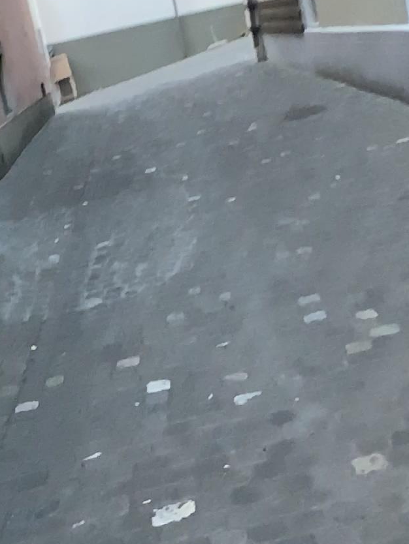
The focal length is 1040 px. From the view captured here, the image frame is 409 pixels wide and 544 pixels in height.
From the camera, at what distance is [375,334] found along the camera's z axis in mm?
3793

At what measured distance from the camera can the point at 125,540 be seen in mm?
2851

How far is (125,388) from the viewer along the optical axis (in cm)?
387

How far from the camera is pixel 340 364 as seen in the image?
11.9ft

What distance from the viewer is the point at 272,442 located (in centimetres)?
320

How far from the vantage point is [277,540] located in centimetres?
269
